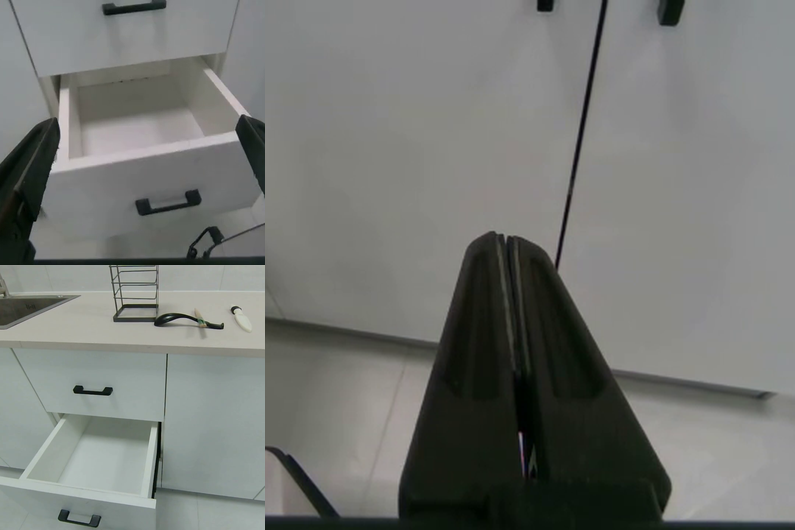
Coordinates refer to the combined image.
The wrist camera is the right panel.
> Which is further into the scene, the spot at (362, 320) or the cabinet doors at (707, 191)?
The spot at (362, 320)
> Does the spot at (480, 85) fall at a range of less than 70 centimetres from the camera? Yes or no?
Yes
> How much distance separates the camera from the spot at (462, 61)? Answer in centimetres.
~34.6 centimetres
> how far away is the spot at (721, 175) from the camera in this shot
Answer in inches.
~16.3 inches
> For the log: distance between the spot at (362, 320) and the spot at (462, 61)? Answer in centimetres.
~40.5 centimetres
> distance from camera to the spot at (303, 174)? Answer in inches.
~17.3 inches
